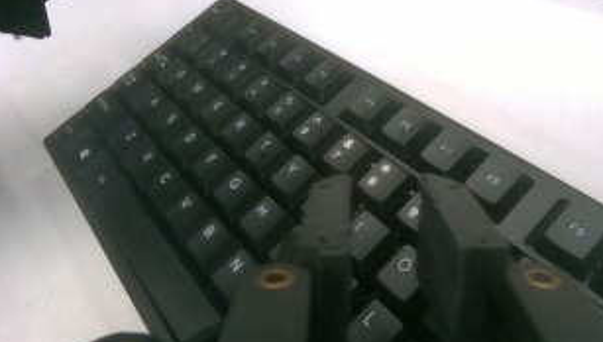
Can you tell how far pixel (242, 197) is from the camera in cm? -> 16.2 centimeters
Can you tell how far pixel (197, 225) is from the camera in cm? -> 16.5 centimeters
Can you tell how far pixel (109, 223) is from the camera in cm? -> 18.4 centimeters
